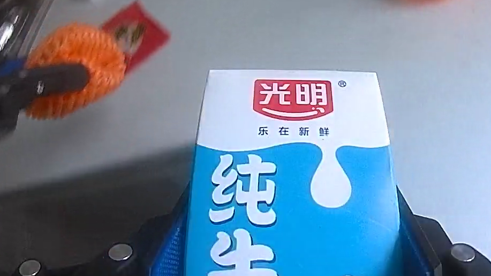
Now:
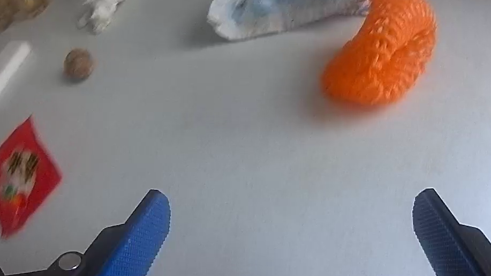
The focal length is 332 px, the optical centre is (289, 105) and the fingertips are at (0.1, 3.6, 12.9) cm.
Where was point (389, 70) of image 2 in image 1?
out of view
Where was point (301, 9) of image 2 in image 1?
out of view
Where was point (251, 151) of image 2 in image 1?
[339, 19]
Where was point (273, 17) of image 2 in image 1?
out of view
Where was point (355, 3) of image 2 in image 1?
out of view
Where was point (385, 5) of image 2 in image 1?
out of view
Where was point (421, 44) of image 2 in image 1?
out of view
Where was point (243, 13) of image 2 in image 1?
out of view
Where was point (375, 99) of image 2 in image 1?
out of view
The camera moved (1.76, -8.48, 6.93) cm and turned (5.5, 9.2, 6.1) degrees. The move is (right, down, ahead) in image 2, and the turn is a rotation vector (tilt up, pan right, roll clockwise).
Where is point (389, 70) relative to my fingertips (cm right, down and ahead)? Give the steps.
Same point in image 1: out of view, so can't triangulate
Depth by eye ~ 21.5 cm
Right of the camera ~ 6.7 cm
Down from the camera ~ -2.3 cm
From the fingertips = (right, down, depth) - fingertips = (6.7, -2.3, 21.5) - (0.1, 3.6, 12.9) = (6.6, -5.9, 8.6) cm
Between the fingers? no
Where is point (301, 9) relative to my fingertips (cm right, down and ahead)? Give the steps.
Same point in image 1: out of view, so can't triangulate
Depth by eye ~ 29.9 cm
Right of the camera ~ 1.1 cm
Down from the camera ~ -8.9 cm
From the fingertips = (right, down, depth) - fingertips = (1.1, -8.9, 29.9) - (0.1, 3.6, 12.9) = (1.0, -12.5, 17.0) cm
Between the fingers? no
